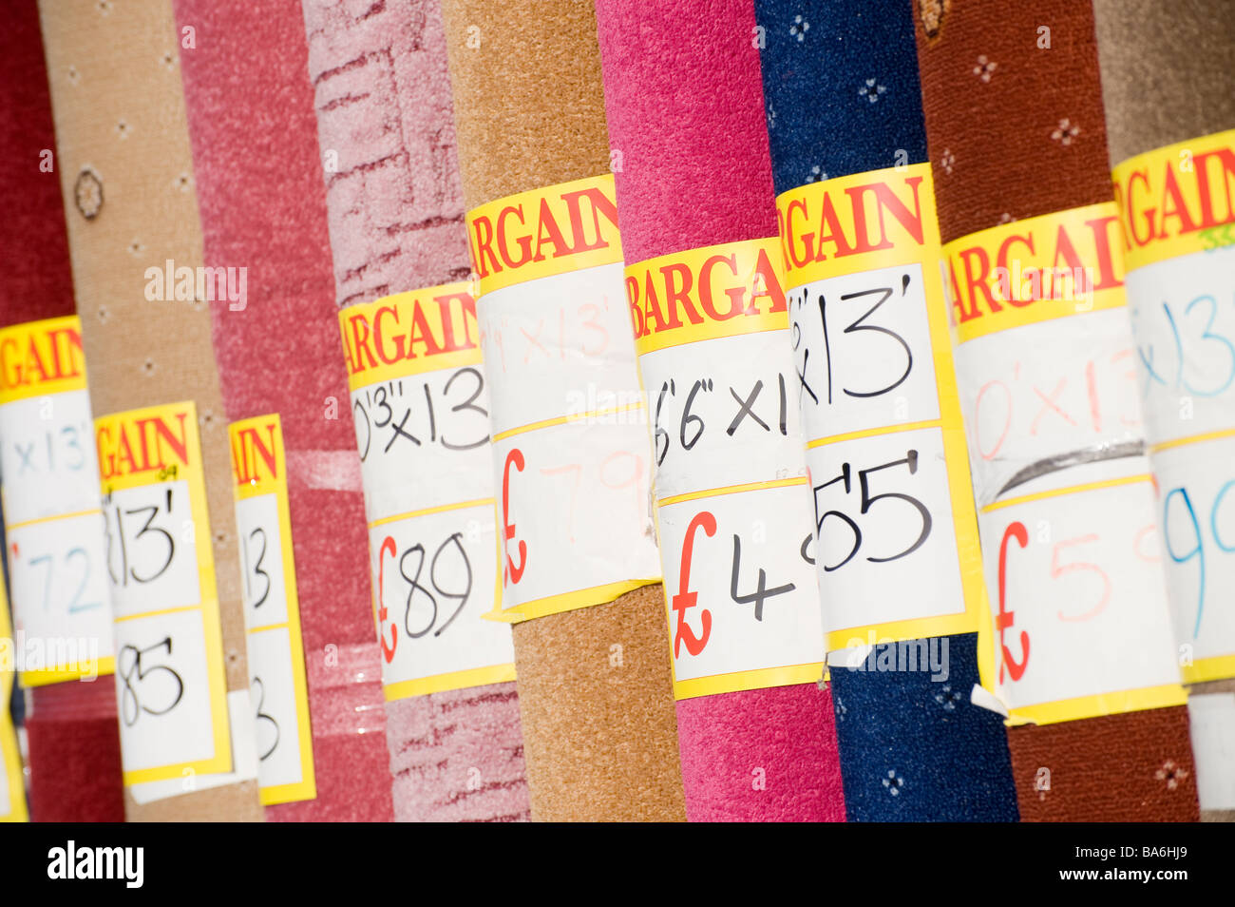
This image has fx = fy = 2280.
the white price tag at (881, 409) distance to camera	75 inches
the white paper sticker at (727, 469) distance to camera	80 inches
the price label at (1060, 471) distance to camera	70 inches
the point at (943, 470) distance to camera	74 inches
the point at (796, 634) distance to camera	79 inches
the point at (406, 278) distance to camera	93 inches
